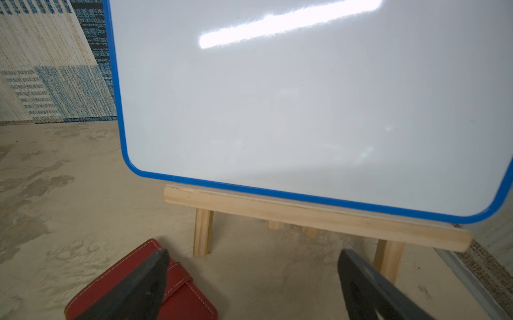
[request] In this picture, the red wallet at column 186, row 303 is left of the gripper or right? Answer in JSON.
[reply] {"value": "left"}
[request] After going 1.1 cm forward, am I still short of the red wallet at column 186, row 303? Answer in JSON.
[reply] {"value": true}
